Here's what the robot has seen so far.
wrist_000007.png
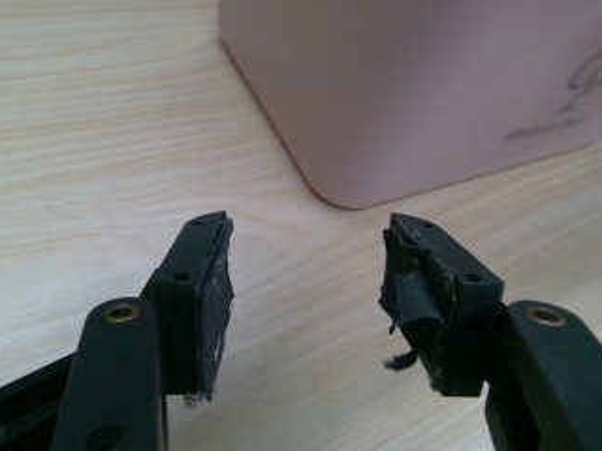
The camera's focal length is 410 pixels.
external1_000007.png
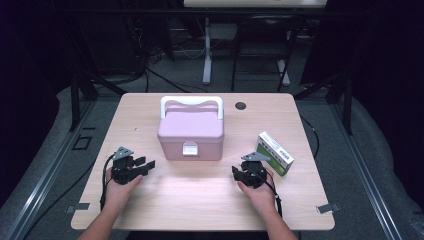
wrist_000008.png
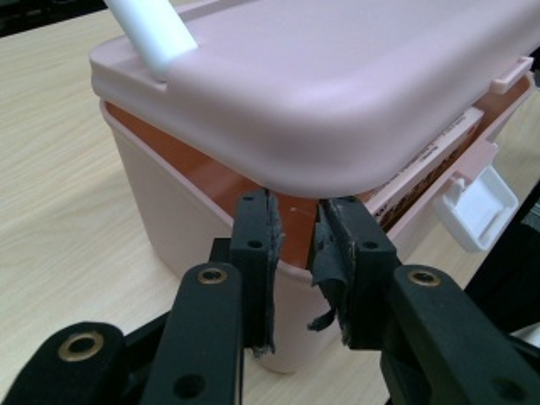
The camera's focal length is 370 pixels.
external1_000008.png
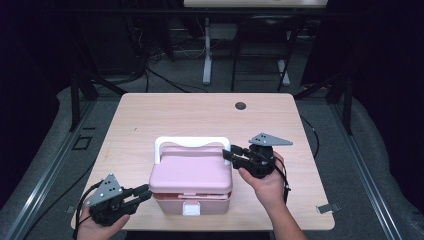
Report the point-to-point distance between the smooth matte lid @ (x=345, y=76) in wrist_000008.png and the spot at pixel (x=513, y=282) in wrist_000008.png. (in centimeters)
Approximately 34.4 centimetres.
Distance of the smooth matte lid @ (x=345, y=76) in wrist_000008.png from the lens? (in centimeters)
9.3 centimetres, roughly.
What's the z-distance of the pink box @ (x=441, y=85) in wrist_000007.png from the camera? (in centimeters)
That's 12.7 centimetres.
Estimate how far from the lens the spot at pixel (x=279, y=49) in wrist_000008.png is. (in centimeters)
Approximately 11.9 centimetres.
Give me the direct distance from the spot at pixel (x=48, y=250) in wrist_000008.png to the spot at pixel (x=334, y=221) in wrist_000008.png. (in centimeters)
It comes to 25.2 centimetres.
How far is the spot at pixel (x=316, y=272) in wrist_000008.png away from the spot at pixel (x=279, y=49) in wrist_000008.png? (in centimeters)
Roughly 7.5 centimetres in a straight line.
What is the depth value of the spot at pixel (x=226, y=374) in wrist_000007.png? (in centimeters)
Roughly 12.7 centimetres from the viewpoint.
